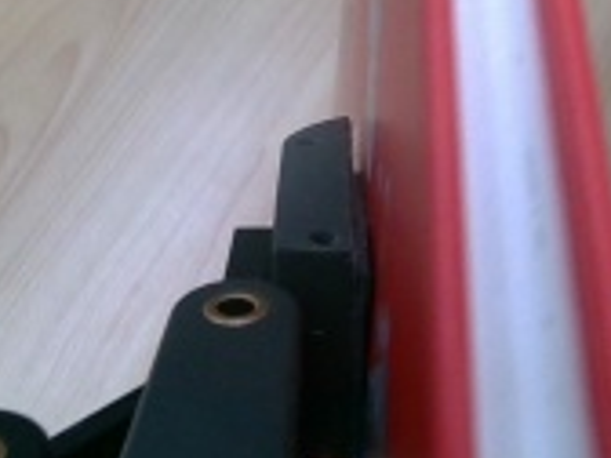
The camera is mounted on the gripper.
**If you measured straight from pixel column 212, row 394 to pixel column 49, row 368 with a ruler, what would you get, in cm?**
That's roughly 23.0cm.

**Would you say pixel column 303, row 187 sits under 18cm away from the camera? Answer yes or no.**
yes

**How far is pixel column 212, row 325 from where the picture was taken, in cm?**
Close to 7.5cm.

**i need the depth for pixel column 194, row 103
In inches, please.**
Around 13.1in.

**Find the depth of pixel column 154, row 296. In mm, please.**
Maybe 295mm.

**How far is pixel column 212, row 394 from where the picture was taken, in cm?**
Approximately 6.5cm.

